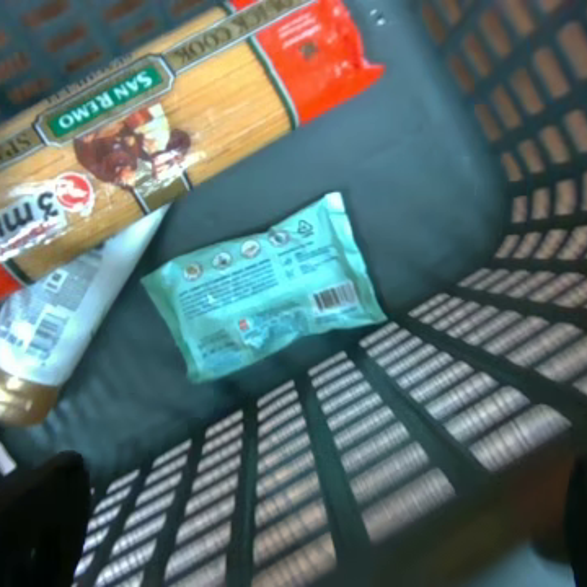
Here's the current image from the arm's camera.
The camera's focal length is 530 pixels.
Query: If a reach ended at the teal packet at pixel x=269, y=287 instead of the Pantene tube at pixel x=51, y=315, which way must the arm go to fix it, right or left?
Result: Left.
Query: To get the Pantene tube at pixel x=51, y=315 sliding away from the teal packet at pixel x=269, y=287, which side of it do I hit, right or left, camera view?
Result: Right.
